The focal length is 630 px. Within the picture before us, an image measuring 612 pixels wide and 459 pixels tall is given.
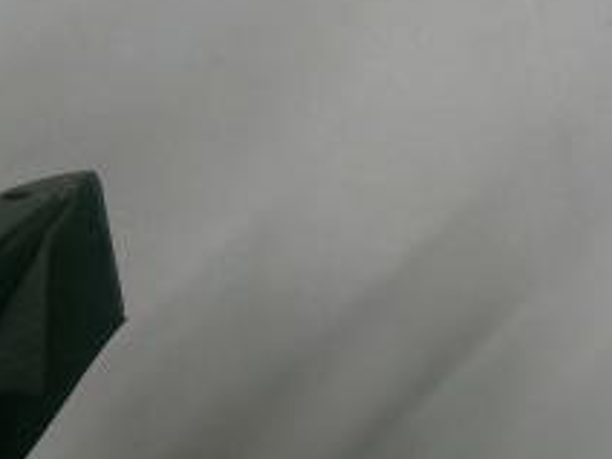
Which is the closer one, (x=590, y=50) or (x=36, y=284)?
(x=36, y=284)

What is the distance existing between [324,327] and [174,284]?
3.1 cm

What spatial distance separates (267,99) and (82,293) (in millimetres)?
62

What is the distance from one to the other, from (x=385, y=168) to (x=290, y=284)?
31 millimetres

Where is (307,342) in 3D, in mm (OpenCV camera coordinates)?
(1, 23, 130)

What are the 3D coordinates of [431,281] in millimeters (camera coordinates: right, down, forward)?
(27, 11, 131)

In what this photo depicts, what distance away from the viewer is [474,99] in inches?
5.20

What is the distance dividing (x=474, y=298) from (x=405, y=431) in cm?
3.2

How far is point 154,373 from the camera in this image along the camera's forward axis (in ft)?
0.420

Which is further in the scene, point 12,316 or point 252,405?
point 252,405

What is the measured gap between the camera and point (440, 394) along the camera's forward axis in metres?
0.131

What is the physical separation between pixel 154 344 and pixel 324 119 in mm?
56

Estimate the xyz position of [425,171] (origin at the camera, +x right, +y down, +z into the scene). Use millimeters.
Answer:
(26, -12, 131)

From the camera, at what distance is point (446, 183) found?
132mm

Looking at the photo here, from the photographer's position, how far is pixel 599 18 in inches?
5.26

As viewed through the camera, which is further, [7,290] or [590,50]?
[590,50]

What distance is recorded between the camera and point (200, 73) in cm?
12.9

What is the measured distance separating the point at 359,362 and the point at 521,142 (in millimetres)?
59

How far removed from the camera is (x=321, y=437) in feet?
0.425

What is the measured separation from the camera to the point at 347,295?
13.0 centimetres

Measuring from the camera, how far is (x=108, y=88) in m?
0.128
